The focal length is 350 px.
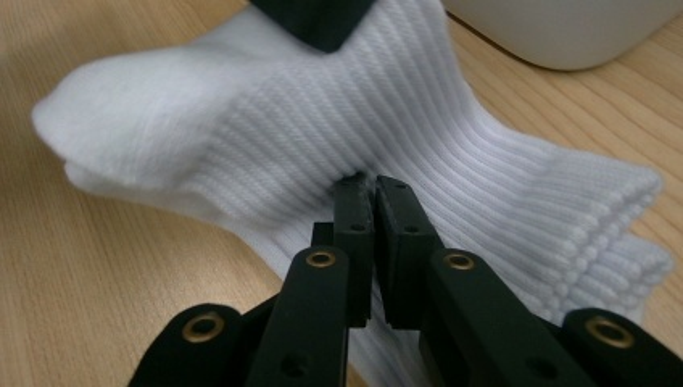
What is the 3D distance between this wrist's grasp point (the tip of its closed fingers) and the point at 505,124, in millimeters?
61

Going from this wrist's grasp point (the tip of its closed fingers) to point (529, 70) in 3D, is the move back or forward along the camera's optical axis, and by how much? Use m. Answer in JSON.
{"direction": "forward", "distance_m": 0.031}

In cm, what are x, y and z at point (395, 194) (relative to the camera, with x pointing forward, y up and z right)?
(9.1, 0.0, 1.4)

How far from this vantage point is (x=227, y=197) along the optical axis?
8.7cm

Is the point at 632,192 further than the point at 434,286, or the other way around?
the point at 632,192

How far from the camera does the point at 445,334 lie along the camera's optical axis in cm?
6.5

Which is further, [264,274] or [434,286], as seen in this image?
[264,274]

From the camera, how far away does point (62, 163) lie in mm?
144

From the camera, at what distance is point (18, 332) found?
0.12 metres

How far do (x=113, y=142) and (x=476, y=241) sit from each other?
92 millimetres

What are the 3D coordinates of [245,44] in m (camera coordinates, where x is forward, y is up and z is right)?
(0.081, 0.035, -0.022)

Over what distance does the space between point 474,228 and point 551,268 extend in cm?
2.1

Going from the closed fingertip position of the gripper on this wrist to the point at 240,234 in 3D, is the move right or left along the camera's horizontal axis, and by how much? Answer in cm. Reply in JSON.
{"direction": "left", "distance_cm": 4.1}

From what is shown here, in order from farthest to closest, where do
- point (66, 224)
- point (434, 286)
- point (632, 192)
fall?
1. point (66, 224)
2. point (632, 192)
3. point (434, 286)

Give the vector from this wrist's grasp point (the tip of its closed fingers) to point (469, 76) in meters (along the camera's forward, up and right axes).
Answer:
(0.033, 0.055, 0.045)

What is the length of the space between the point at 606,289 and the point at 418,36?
0.256ft

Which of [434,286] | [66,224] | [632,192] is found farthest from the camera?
[66,224]

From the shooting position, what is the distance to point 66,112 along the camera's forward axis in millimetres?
73

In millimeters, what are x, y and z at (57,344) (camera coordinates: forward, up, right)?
(112, -49, -91)

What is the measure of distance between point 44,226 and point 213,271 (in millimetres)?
72

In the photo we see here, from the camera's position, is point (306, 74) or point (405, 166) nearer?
point (306, 74)

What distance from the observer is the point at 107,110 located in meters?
0.07

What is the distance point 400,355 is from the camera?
88mm

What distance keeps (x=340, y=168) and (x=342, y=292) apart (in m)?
0.04

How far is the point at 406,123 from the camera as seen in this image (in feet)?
0.32

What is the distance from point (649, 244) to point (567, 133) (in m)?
0.05

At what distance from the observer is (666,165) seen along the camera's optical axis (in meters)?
0.12
